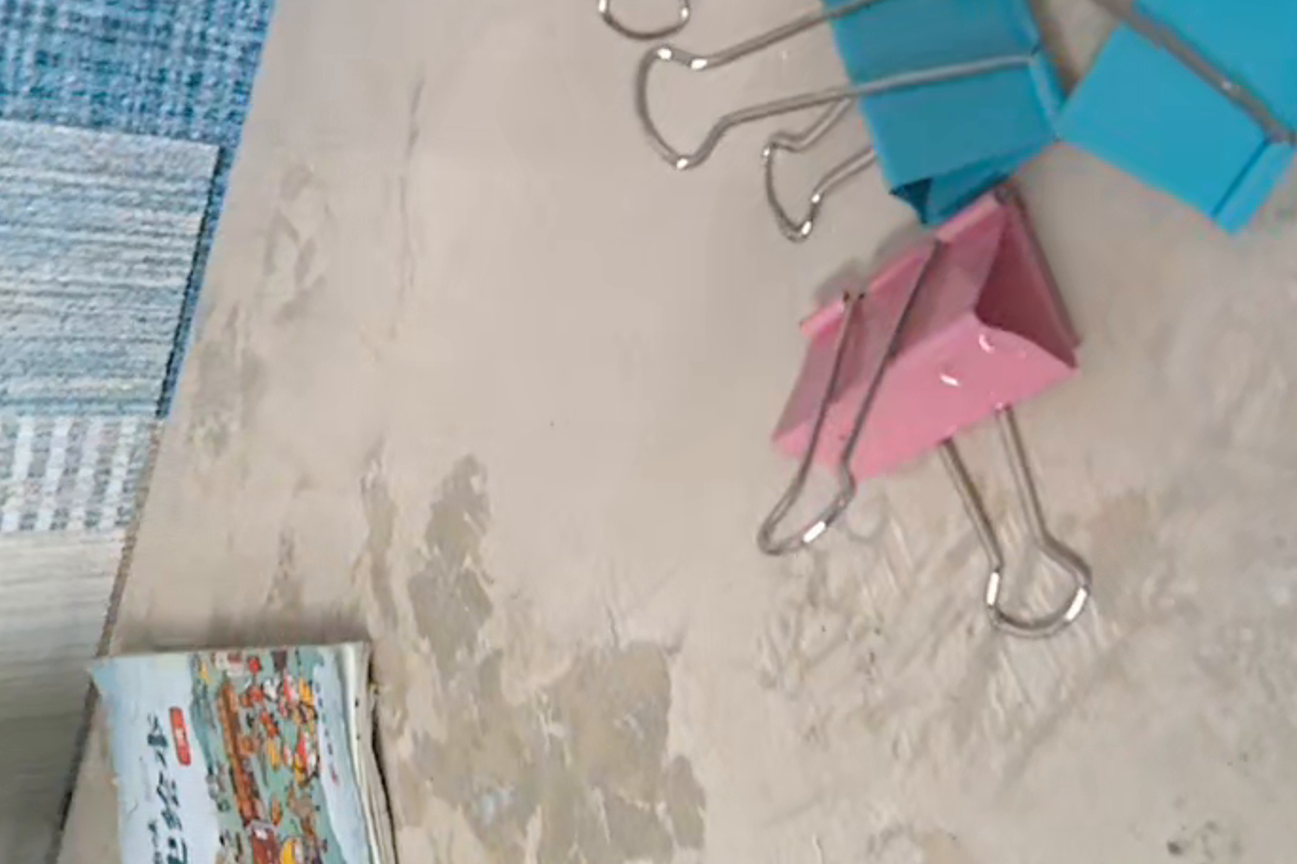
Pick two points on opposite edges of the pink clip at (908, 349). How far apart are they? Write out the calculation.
Actual size ≈ 5.4 cm
Opposite edges: (781, 419), (1049, 274)
Size in the image = √((1049 − 781)² + (419 − 274)²) = 305 px
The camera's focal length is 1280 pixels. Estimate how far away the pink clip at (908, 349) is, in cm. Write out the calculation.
Distance = focal length × actual size ÷ size in the image = 1280 × 5.4 ÷ 305 = 22.7 cm
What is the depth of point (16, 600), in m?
0.61
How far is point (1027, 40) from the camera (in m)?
0.22
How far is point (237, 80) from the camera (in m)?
0.50
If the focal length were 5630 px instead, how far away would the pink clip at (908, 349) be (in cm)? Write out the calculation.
Distance = focal length × actual size ÷ size in the image = 5630 × 5.4 ÷ 305 = 99.7 cm
